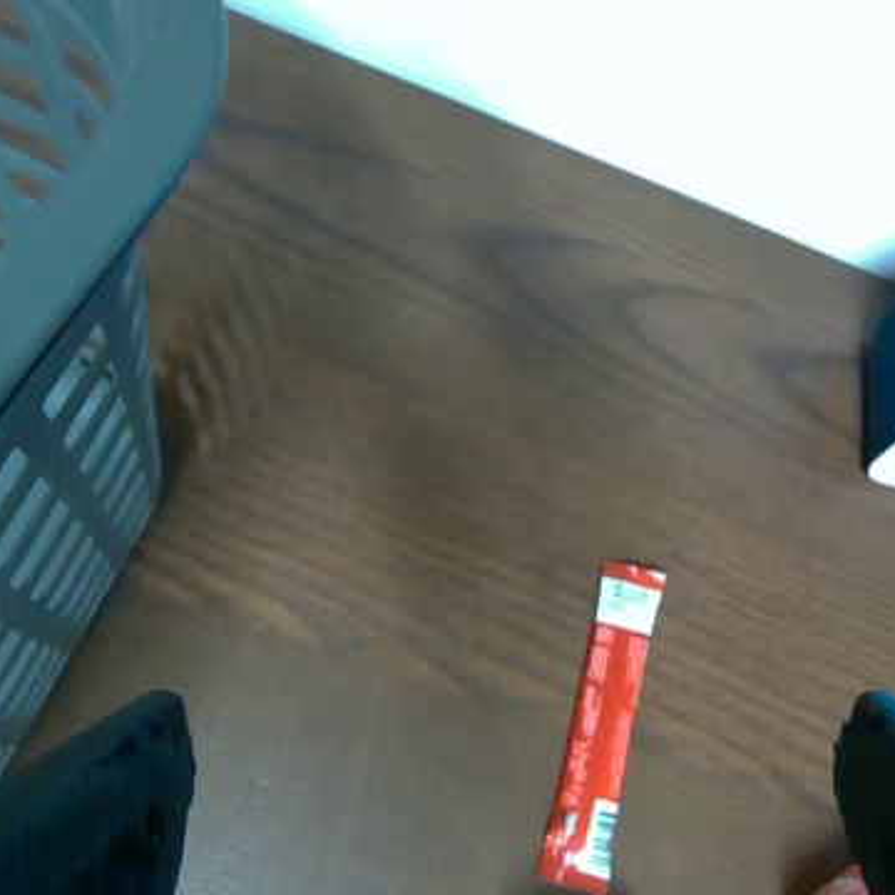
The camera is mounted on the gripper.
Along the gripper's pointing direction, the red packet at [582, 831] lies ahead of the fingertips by 19.2 cm.
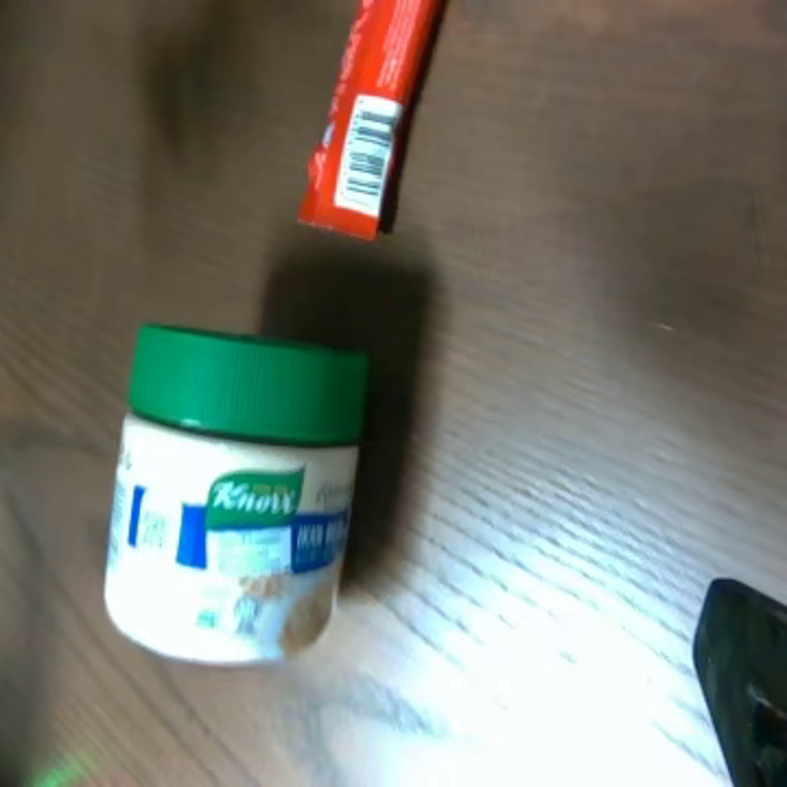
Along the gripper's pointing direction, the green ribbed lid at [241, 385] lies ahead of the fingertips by 8.5 cm.
